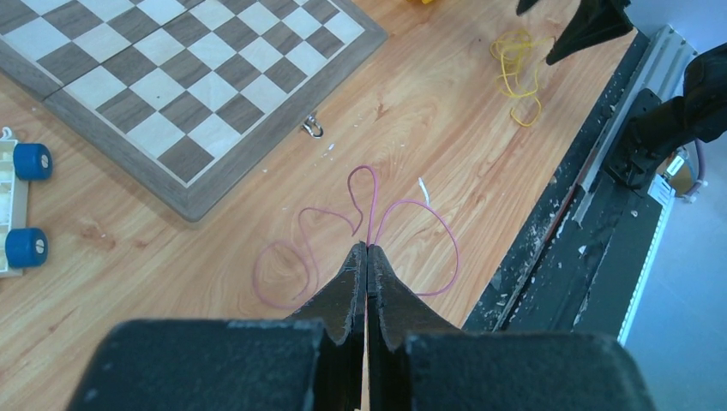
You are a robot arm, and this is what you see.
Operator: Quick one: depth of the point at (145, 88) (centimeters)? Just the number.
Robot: 30.2
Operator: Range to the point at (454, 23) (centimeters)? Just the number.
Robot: 48.7
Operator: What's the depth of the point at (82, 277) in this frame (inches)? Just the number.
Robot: 10.6
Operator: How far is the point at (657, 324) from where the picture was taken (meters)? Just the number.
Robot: 0.427
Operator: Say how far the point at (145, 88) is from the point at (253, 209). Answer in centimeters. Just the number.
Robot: 13.1
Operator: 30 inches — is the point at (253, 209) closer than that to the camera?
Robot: Yes
